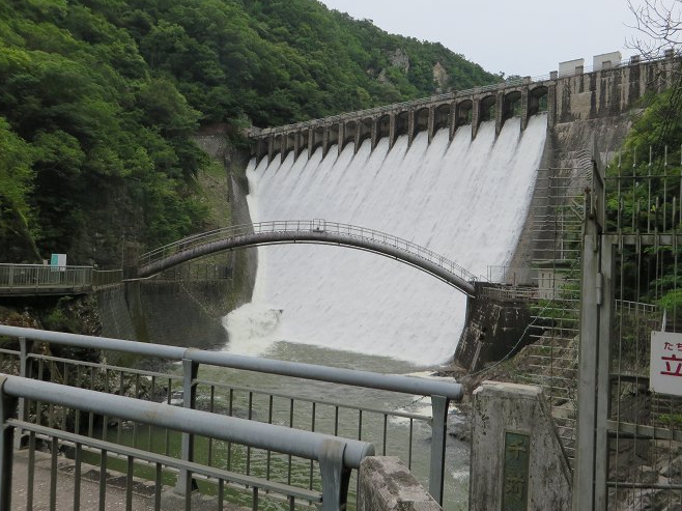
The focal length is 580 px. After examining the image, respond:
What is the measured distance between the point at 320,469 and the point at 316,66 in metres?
48.0

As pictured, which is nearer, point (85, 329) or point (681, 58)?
point (681, 58)

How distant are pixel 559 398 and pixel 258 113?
34099mm

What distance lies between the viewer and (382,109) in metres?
32.2

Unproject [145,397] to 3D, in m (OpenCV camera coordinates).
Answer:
(-4.53, 3.29, 13.37)

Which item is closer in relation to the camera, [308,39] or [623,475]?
[623,475]

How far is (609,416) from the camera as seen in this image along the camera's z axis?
382 centimetres

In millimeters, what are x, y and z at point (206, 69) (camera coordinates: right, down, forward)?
(-9113, -12595, 38963)

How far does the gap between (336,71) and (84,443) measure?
48776mm

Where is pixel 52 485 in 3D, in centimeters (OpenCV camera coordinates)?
(-120, 95, 239)

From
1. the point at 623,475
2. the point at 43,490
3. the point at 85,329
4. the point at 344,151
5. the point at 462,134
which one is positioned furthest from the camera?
the point at 344,151

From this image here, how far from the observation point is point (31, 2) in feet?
86.4

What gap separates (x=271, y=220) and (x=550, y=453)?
98.6 feet

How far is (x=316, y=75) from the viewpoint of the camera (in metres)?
46.8

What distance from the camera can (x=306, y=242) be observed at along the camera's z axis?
23.6m

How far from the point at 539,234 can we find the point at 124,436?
16450mm

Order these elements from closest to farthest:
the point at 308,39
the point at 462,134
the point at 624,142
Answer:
the point at 624,142
the point at 462,134
the point at 308,39

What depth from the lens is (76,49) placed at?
82.9 ft

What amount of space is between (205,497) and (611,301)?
9.21 feet

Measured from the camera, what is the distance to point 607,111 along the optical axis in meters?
23.3

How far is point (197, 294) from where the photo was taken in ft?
79.9

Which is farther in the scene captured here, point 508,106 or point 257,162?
point 257,162

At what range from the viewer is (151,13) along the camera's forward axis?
40617 mm
